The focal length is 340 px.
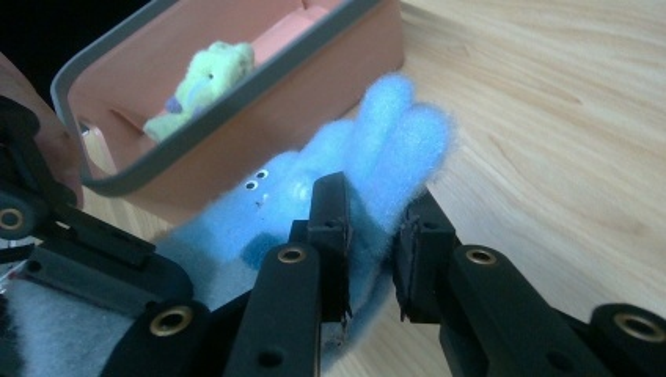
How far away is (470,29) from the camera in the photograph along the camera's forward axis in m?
0.296

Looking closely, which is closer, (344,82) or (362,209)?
(362,209)

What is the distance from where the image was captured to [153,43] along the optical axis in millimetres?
331

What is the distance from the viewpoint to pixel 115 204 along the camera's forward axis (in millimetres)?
315

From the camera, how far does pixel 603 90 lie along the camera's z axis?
0.229 meters

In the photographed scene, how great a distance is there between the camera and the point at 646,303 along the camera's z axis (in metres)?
0.165

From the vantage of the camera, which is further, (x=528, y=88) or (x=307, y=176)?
(x=528, y=88)

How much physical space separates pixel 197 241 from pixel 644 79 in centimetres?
28.9

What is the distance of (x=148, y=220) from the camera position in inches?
11.55

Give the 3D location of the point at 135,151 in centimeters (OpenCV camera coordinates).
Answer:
(-19.2, -3.6, 33.2)

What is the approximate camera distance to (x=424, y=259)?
7.4 cm

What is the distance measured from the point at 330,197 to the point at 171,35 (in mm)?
336

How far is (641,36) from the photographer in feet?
0.794

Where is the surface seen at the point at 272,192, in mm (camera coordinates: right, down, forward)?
(-19, 1, 110)

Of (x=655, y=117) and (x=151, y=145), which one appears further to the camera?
(x=151, y=145)

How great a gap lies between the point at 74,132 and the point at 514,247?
31.1cm

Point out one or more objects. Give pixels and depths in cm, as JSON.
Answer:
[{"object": "grey-rimmed pink tray", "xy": [236, 98], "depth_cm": 20.8}]

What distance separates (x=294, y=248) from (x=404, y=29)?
0.311 m
